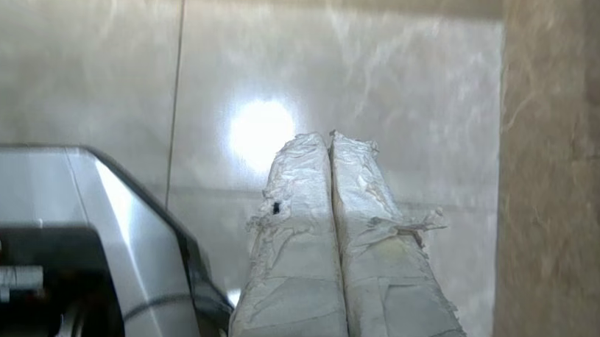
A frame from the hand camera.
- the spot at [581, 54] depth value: 63.9 cm.
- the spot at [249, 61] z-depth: 82.8 cm.
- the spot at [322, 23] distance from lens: 84.3 cm.
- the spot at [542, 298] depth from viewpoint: 68.9 cm.
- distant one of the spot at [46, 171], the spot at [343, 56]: The spot at [343, 56].
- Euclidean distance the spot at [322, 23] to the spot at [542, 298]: 56.5 cm.
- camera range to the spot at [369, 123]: 82.8 cm.
